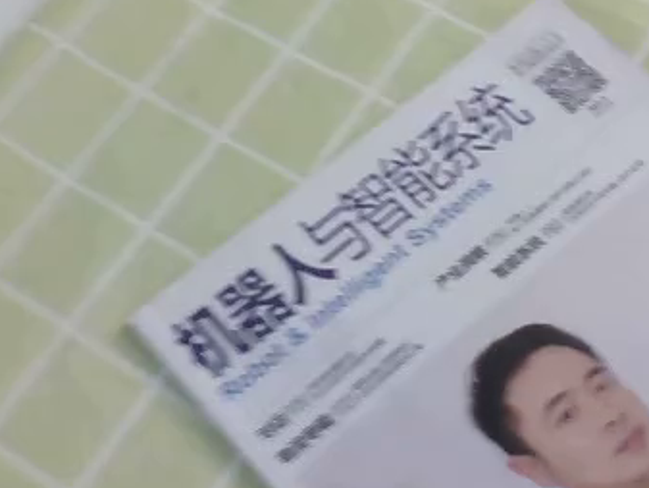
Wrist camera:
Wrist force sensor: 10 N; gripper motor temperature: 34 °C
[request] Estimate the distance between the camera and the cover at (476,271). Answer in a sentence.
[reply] The camera is 44.4 cm from the cover at (476,271).
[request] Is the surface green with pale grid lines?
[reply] Yes, the surface is green with pale grid lines.
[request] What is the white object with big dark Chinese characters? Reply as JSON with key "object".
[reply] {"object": "magazine"}
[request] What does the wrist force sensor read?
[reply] 10 N
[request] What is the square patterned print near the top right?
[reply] A QR code
